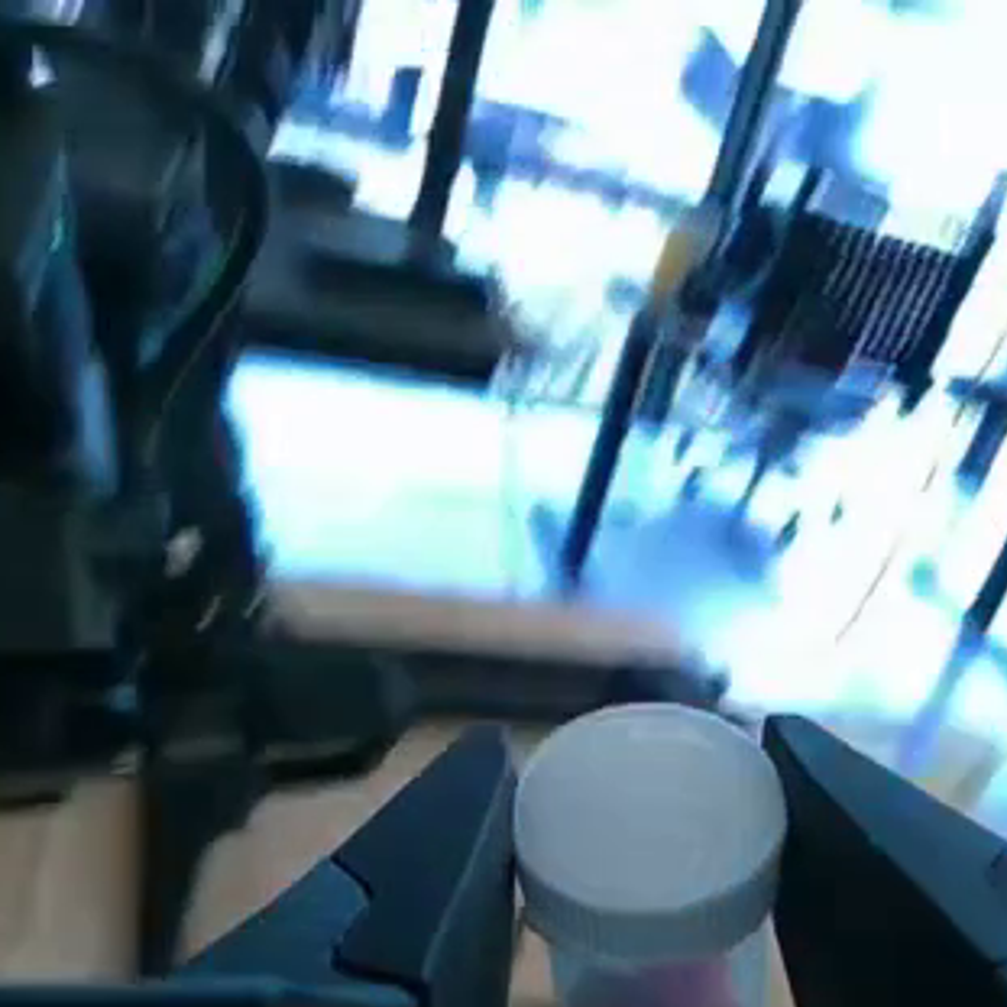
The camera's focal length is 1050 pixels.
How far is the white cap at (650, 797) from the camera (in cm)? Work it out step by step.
True span ≈ 2.4 cm
Opposite edges: (650, 707), (650, 960)
Span in pixels = 960 - 707 = 253 px
Depth = focal length · true span / span in pixels = 1050 · 2.4 / 253 = 10.0 cm
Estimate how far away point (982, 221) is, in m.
2.263
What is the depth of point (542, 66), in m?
3.374
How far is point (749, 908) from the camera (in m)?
0.091
